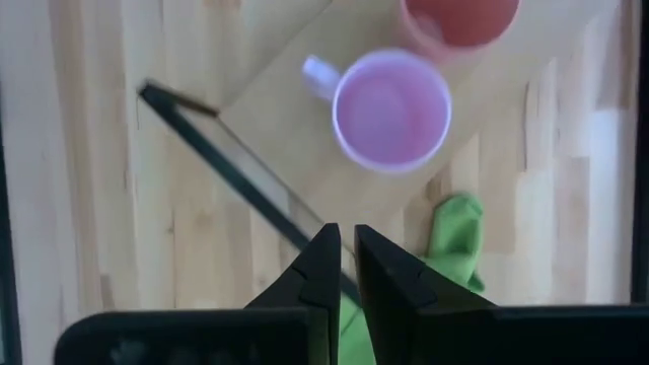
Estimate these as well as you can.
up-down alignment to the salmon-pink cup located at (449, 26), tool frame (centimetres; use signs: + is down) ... -8.4
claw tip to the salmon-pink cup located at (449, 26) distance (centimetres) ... 27.6
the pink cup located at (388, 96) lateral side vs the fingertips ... right
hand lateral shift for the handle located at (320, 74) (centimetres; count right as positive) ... -1.3
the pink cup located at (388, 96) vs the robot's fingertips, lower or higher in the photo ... higher
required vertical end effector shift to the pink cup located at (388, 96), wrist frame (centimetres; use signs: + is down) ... -2.0
